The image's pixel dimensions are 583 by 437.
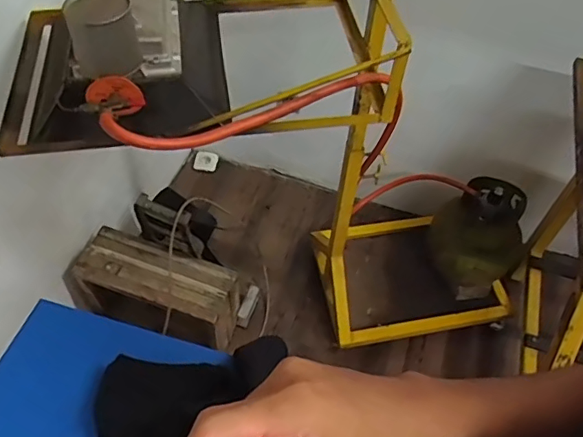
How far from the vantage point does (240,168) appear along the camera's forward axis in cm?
201.1

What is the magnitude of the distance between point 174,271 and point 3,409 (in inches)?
22.85

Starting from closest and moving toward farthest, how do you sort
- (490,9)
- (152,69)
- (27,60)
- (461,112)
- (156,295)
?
(152,69) < (27,60) < (490,9) < (156,295) < (461,112)

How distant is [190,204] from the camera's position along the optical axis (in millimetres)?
1525

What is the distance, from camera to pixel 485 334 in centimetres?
165.6

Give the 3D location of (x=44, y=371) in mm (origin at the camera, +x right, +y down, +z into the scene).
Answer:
(-399, 247, 869)

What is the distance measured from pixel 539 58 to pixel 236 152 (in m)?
1.053

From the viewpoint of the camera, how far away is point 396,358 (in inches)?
65.18

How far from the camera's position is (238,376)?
28.43 inches

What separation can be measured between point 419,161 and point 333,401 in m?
1.530

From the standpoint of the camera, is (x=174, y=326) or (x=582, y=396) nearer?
(x=582, y=396)

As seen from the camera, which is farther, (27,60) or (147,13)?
(27,60)

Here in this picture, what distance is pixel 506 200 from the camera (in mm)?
1469

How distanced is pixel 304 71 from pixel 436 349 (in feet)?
3.090

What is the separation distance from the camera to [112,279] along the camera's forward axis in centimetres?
137.5

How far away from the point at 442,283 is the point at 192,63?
0.978 m

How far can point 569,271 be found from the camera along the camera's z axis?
1602mm

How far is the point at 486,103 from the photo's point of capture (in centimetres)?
150.7

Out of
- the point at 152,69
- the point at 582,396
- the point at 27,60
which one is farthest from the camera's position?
the point at 27,60

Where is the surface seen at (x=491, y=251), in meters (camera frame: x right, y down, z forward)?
(0.565, 0.092, 1.505)

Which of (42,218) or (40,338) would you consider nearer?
(40,338)

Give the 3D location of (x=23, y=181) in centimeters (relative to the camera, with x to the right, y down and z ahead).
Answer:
(-62.4, -8.7, 125.3)

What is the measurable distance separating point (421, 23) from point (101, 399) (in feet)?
3.341
